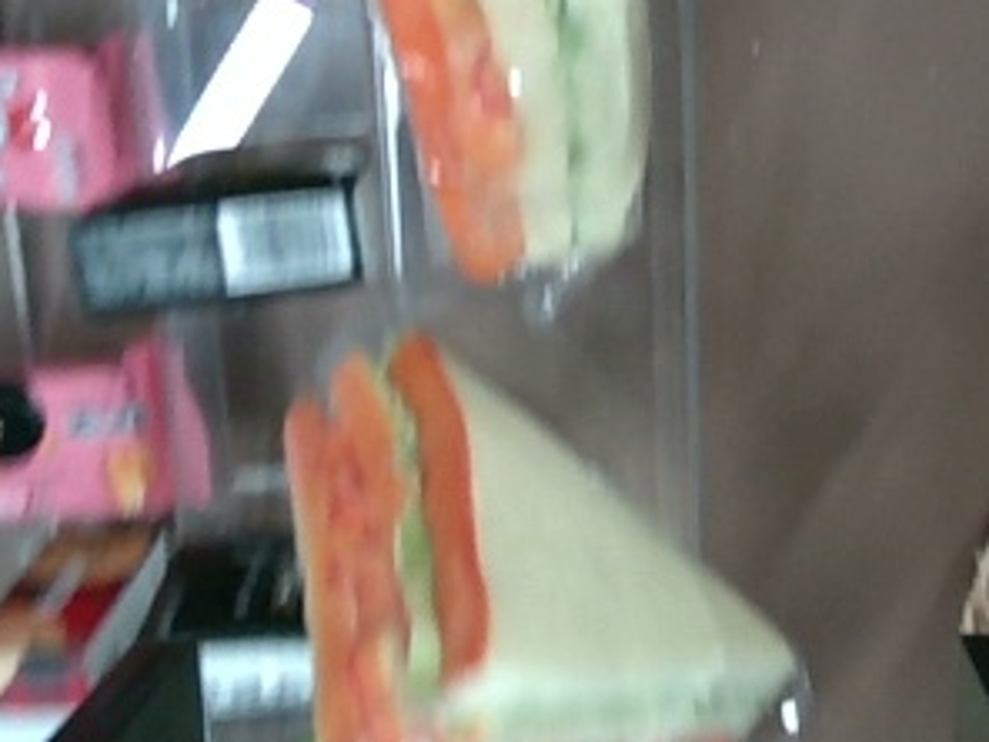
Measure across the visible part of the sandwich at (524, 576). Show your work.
True span ~ 8.8 cm
Opposite edges: (305, 600), (690, 558)
Span in the image = sqrt((690 - 305)**2 + (600 - 558)**2) = 387 px
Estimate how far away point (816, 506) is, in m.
0.50
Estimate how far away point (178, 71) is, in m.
0.45
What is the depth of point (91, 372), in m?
0.42
